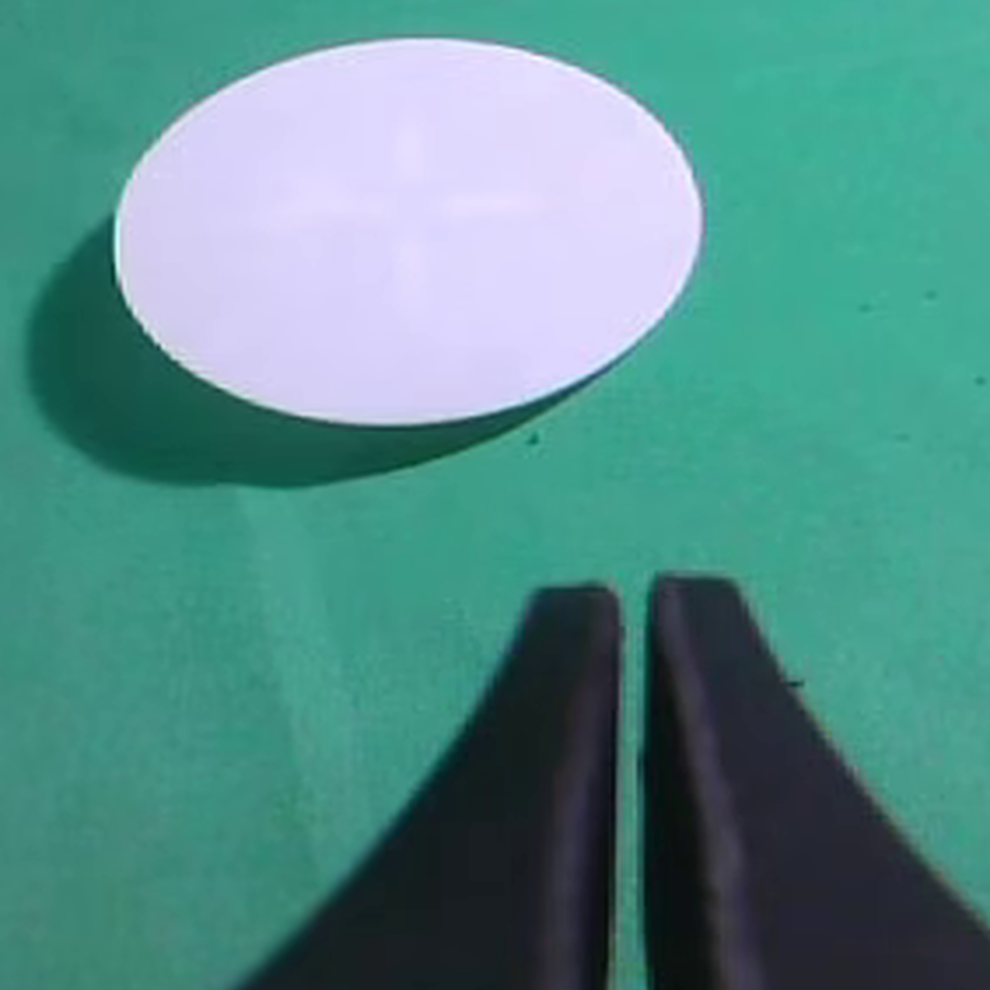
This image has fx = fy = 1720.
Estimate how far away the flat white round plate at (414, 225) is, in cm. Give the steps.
True size ~ 11.9 cm
Edges: (117, 232), (701, 232)
Size in pixels = 701 - 117 = 584 px
Distance from the camera = focal length * true size / size in pixels = 1720 * 11.9 / 584 = 35.0 cm
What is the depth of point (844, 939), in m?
0.075
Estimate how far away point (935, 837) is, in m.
0.242
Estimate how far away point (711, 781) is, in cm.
8.9
